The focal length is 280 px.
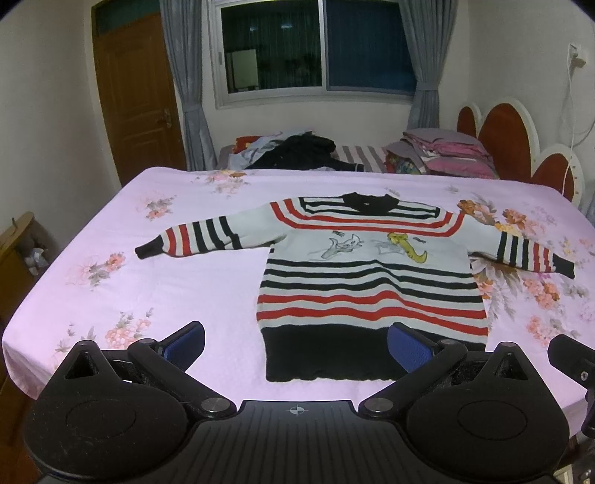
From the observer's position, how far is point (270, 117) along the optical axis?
80.33 inches

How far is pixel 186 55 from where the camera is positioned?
1573 millimetres

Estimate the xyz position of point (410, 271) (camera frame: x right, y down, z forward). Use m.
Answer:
(0.227, 0.025, 0.527)

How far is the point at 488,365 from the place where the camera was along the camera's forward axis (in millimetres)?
69

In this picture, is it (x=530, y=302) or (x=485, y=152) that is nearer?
(x=530, y=302)

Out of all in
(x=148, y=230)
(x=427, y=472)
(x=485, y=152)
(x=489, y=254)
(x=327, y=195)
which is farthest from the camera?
(x=485, y=152)

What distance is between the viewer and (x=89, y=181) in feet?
6.714

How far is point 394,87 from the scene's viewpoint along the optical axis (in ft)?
6.194

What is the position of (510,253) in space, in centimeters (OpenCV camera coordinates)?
(53.6, -1.4, 55.1)

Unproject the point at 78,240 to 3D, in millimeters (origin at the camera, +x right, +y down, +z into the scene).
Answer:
(-661, -56, 645)

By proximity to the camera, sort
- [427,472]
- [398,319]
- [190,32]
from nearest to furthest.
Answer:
[427,472], [398,319], [190,32]

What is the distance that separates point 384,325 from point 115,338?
1.547ft

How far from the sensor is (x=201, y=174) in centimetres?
94.4

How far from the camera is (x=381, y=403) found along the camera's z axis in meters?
0.062

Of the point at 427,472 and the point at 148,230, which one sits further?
the point at 148,230

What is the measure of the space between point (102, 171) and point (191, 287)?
2612mm

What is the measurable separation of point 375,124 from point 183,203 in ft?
6.058

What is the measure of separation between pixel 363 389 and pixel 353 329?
104 millimetres

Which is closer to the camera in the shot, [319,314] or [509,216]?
[319,314]

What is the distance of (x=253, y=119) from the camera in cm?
204.9

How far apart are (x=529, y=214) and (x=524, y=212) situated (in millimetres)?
22

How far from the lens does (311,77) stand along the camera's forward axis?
74.69 inches

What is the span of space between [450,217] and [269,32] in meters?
2.051
